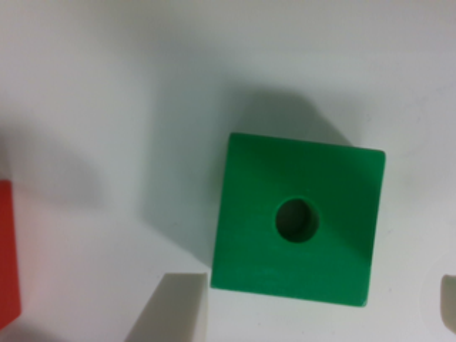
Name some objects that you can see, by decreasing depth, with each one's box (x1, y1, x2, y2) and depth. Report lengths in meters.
green block: [211, 134, 385, 306]; 0.189 m
red block: [0, 181, 21, 329]; 0.185 m

